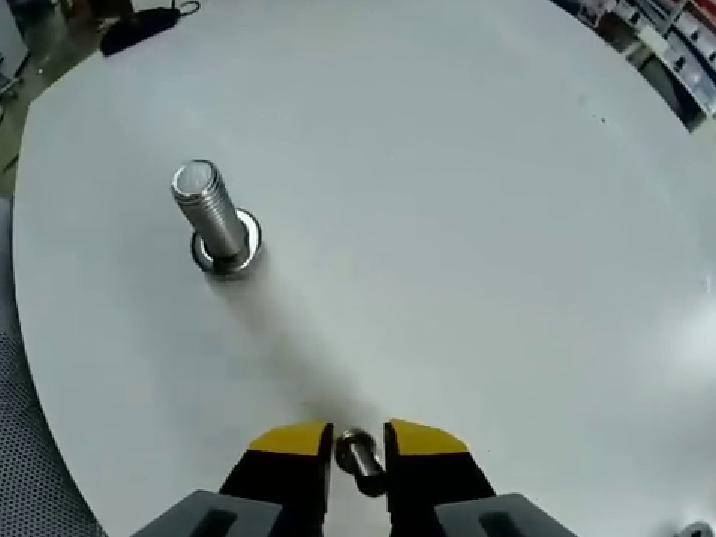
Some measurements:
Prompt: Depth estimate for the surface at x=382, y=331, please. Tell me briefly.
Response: About 15.6 centimetres.

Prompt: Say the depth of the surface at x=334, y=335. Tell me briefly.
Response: Looks like 15.2 centimetres.

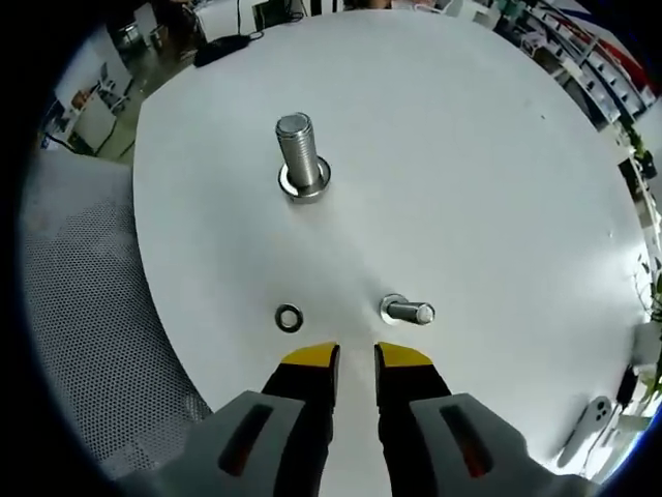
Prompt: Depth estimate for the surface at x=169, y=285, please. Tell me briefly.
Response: About 13.8 centimetres.

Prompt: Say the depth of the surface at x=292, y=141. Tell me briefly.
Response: Looks like 9.9 centimetres.

